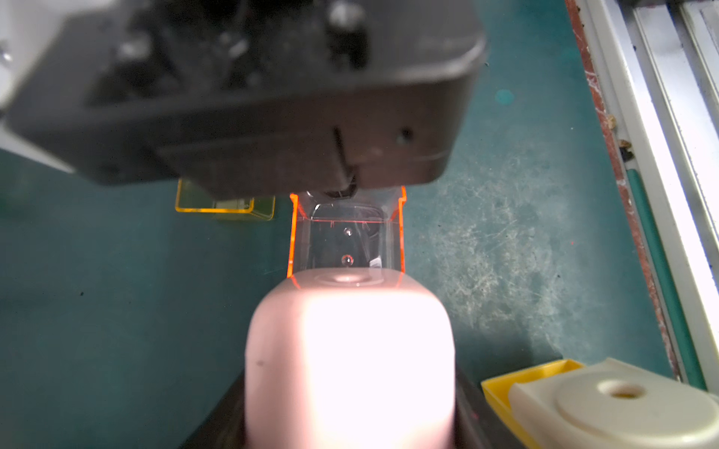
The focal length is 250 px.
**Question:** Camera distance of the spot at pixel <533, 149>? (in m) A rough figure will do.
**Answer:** 0.16 m

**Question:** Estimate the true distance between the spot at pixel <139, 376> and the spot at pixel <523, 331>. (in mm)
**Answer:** 219 mm

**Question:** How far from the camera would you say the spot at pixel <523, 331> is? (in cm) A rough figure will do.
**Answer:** 14 cm

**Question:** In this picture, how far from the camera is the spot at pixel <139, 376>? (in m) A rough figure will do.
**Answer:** 0.15 m

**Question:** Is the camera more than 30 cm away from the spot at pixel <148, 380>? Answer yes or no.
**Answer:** no

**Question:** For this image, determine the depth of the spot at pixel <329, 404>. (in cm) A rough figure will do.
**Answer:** 6 cm

